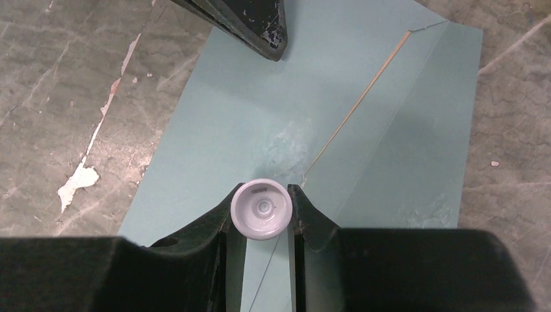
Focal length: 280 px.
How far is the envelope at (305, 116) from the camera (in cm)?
15.8
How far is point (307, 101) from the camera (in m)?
0.157
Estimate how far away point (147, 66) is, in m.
0.157
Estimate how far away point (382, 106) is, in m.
0.157
